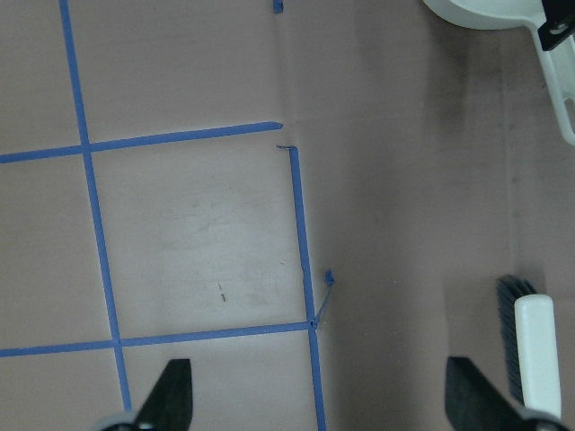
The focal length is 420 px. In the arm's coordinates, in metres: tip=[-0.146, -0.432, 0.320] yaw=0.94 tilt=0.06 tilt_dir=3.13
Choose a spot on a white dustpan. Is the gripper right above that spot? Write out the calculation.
White dustpan: at (472, 13)
Spot straight below the gripper: (311, 246)
Gap right in the image: about 0.180 m
Gap up in the image: about 0.253 m
Image right, in the arm's axes = (cos(yaw), sin(yaw)) = (cos(0.94), sin(0.94)) = (0.590, 0.808)
Image up, in the arm's axes = (-sin(yaw), cos(yaw)) = (-0.808, 0.590)
Move = gap right * image right + gap up * image up = 0.180 * (0.590, 0.808) + 0.253 * (-0.808, 0.590) = (-0.098, 0.295) m
New position = tip + move = (-0.146, -0.432) + (-0.098, 0.295) = (-0.244, -0.137) m
Length of the move = sqrt((-0.098)^2 + 0.295^2) = 0.311 m
Lined up (within 0.02 m)? 0.311 >= 0.02, so no
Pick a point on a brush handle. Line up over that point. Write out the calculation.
Brush handle: at (534, 309)
Spot straight below the gripper: (311, 246)
Gap right in the image: about 0.228 m
Gap up in the image: about -0.063 m
Image right, in the arm's axes = (cos(yaw), sin(yaw)) = (cos(0.94), sin(0.94)) = (0.590, 0.808)
Image up, in the arm's axes = (-sin(yaw), cos(yaw)) = (-0.808, 0.590)
Move = gap right * image right + gap up * image up = 0.228 * (0.590, 0.808) + (-0.063) * (-0.808, 0.590) = (0.185, 0.147) m
New position = tip + move = (-0.146, -0.432) + (0.185, 0.147) = (0.039, -0.285) m
Length of the move = sqrt(0.185^2 + 0.147^2) = 0.236 m
Lined up already (within 0.02 m)? 0.236 >= 0.02, so no
